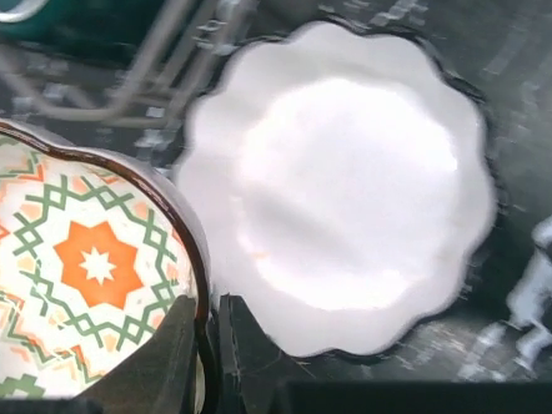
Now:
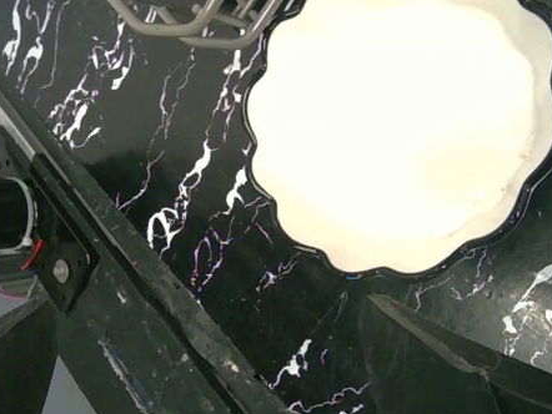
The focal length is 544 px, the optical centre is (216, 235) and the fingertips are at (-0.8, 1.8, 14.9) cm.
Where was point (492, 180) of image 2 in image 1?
[424, 247]
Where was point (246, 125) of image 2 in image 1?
[173, 207]
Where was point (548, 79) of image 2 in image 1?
[475, 151]
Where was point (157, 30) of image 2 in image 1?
[68, 115]
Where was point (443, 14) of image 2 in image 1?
[364, 88]
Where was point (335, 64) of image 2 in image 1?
[261, 141]
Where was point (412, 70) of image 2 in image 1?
[337, 143]
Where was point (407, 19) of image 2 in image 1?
[328, 93]
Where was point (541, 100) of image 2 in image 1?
[468, 170]
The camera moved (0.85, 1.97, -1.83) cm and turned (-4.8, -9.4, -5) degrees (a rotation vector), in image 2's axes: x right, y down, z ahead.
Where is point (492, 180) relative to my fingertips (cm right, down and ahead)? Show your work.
In image 1: (424, 247)
Lens distortion: small
Corrected for the turn = (424, 247) rotated by (4.8, 9.4, 5) degrees = (534, 224)
Parallax in y = 224 − 180 = 44 px
Pixels from centre = 224 − 235 = -11 px
Depth = (focal length × move down − pixels from centre × move ahead) / parallax = (544 × 1.97 − (-11) × (-1.83)) / 44 = (1071.68 − 20.13) / 44 = 1051.55 / 44 = 23.9 cm
Right of the camera = (x − centre x) × depth / focal length = (492 − 216) × 23.9 / 544 = 12.1 cm
Down from the camera = (y − centre y) × depth / focal length = (180 − 235) × 23.9 / 544 = -2.4 cm
Offset = (right, down, depth) − fingertips = (12.1, -2.4, 23.9) − (-0.8, 1.8, 14.9) = (12.9, -4.2, 9.0) cm
Between the fingers? no
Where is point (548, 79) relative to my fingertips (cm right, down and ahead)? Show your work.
In image 1: (475, 151)
Lens distortion: small
Corrected for the turn = (475, 151) rotated by (4.8, 9.4, 5) degrees = (610, 122)
Parallax in x = 610 − 548 = 62 px
Pixels from centre = 610 − 216 = 394 px
Depth = (focal length × move right − pixels from centre × move ahead) / parallax = (544 × 0.85 − 394 × (-1.83)) / 62 = (462.4 − (-721.02)) / 62 = 1183.42 / 62 = 19.1 cm
Right of the camera ≈ 11.9 cm
Down from the camera ≈ -5.5 cm
Offset = (right, down, depth) − fingertips = (11.9, -5.5, 19.1) − (-0.8, 1.8, 14.9) = (12.7, -7.3, 4.2) cm
Between the fingers? no
